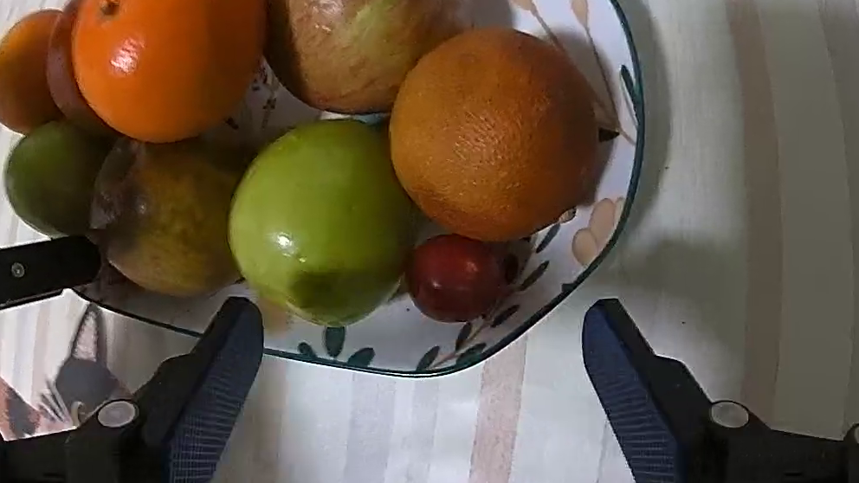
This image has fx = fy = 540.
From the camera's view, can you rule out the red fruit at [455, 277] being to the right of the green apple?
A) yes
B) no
B
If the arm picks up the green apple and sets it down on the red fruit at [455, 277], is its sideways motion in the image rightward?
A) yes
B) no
A
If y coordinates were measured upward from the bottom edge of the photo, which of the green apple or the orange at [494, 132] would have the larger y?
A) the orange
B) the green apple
A
